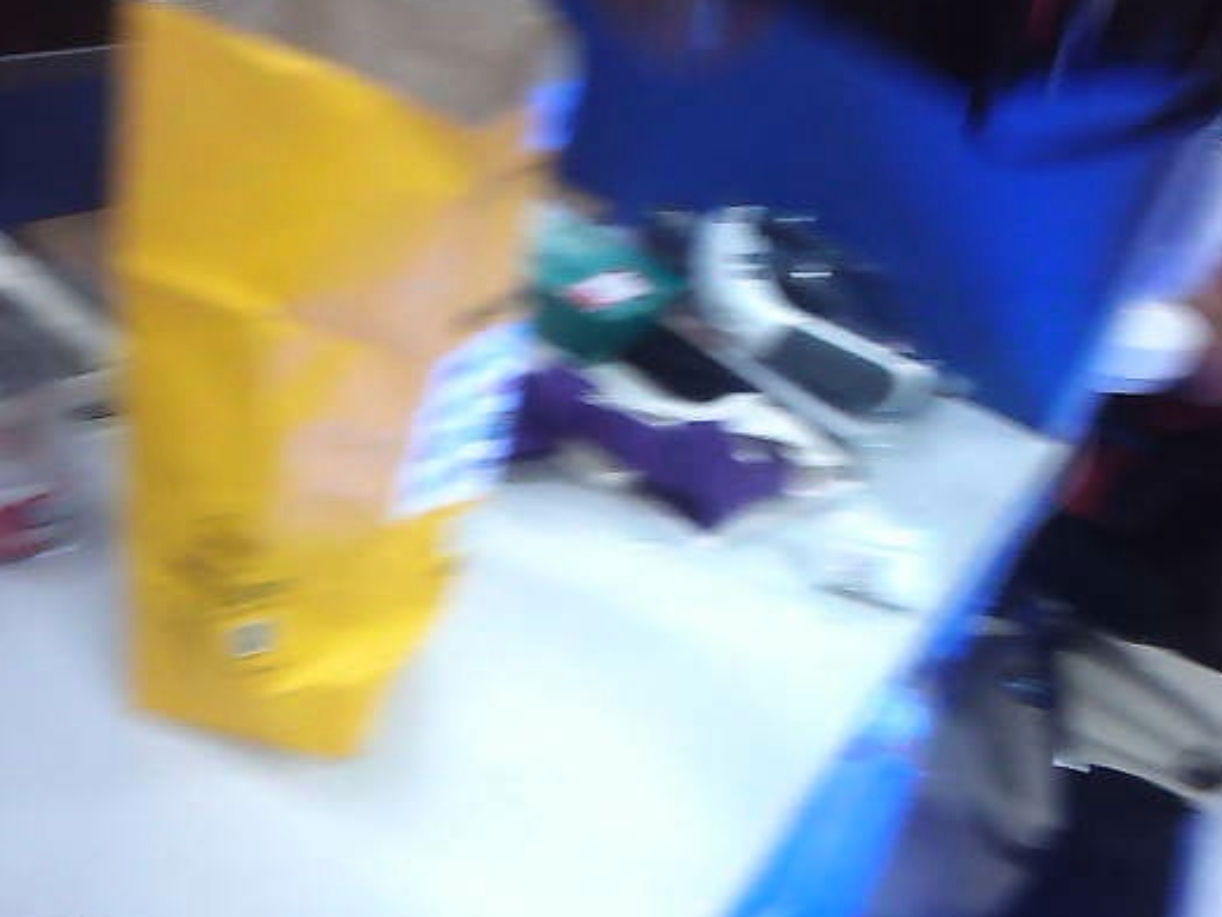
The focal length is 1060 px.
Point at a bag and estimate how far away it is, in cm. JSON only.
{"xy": [330, 184], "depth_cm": 29.8}
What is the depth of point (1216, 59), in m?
0.297
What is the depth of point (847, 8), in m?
0.258
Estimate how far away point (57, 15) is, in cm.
51.1
